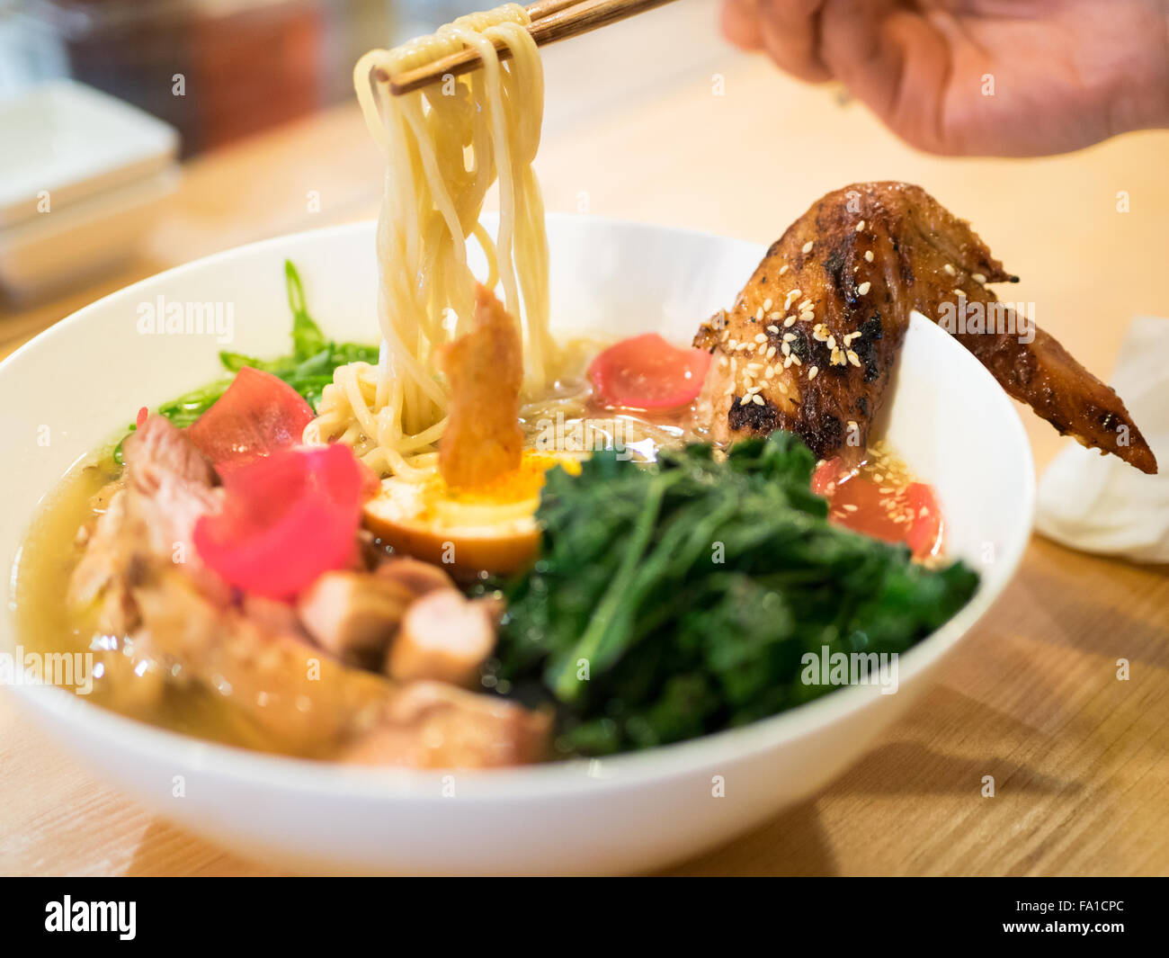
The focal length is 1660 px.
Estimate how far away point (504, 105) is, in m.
0.39
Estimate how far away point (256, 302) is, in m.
0.42
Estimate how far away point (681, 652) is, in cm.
28.5
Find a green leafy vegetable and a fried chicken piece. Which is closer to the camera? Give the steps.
Green leafy vegetable: at (701, 593), depth: about 28.6 cm
Fried chicken piece: at (863, 323), depth: about 38.0 cm
Comparison: 28.6 < 38.0
Closer to the camera: green leafy vegetable
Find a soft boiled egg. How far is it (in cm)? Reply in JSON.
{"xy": [467, 517], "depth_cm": 33.7}
